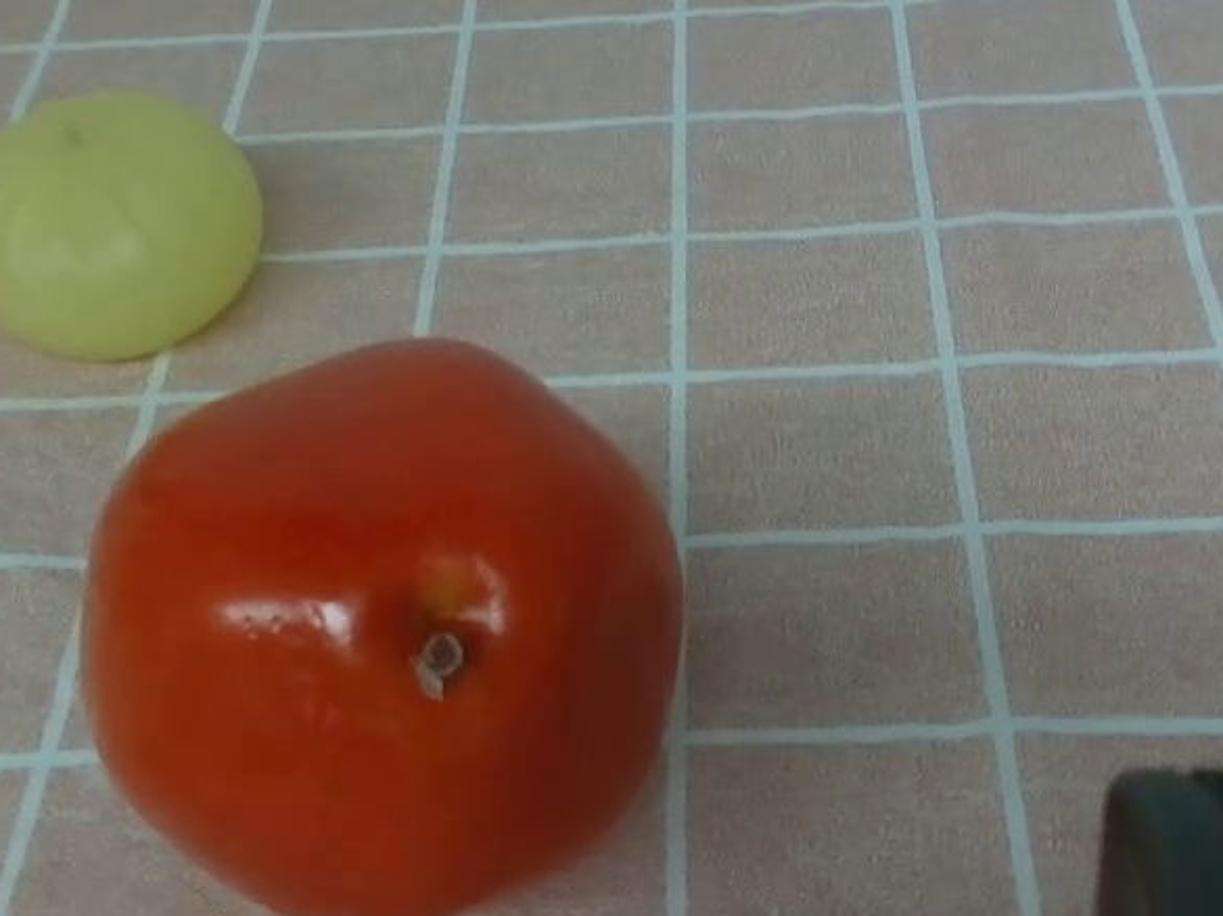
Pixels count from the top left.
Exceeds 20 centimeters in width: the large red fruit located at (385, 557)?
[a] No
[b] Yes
a

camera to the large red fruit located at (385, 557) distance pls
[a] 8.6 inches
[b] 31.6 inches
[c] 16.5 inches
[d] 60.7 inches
a

